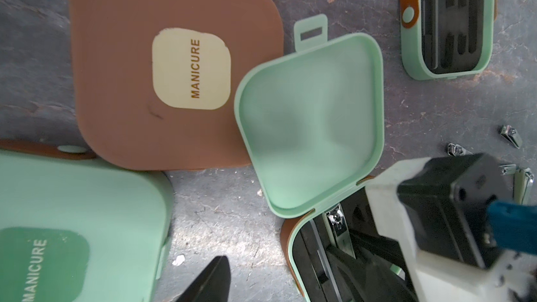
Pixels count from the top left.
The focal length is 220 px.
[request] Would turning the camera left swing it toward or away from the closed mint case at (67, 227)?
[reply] toward
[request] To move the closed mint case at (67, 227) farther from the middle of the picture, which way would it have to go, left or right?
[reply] left
